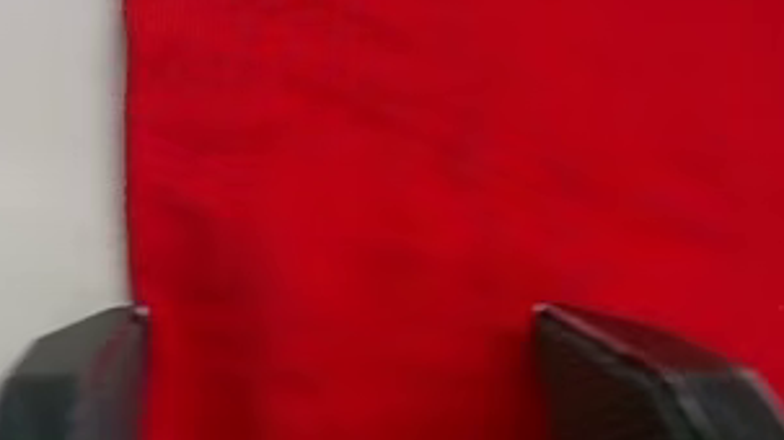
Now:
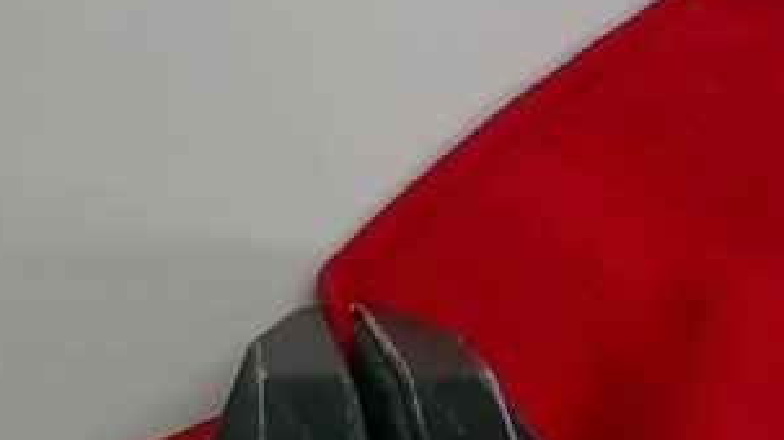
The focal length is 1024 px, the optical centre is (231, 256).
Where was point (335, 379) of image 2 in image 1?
on the gripper
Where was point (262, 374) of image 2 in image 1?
on the gripper
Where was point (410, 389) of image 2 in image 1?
on the gripper
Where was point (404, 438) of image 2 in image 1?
on the gripper
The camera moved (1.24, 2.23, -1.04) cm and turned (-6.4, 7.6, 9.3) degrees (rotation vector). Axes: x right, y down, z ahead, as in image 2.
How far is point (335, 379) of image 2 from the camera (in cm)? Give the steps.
Match in image 1: it moves with the camera, so can't triangulate
Depth: about 7.4 cm
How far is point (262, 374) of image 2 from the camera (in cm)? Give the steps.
Match in image 1: it moves with the camera, so can't triangulate
Depth: about 7.7 cm
